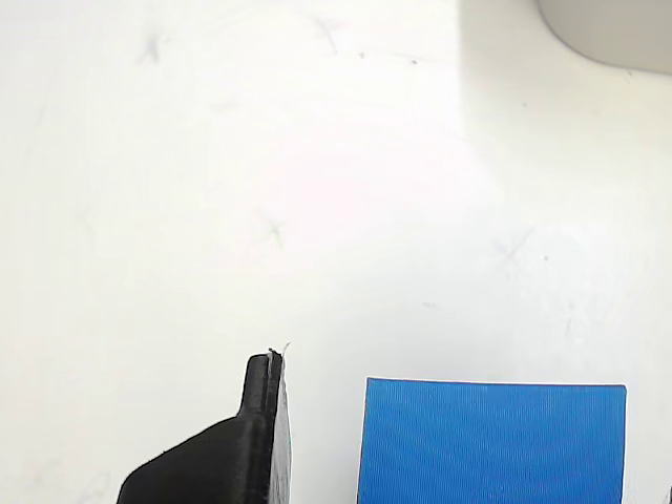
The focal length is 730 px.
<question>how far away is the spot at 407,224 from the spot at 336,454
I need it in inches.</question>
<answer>The distance is about 4.0 inches.</answer>
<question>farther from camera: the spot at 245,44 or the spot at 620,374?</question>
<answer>That's the spot at 245,44.</answer>
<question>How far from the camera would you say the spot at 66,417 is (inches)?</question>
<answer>Estimated at 11.2 inches.</answer>
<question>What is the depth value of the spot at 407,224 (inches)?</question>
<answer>It's roughly 12.1 inches from the lens.</answer>
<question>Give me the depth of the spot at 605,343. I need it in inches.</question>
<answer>Its depth is about 11.1 inches.</answer>
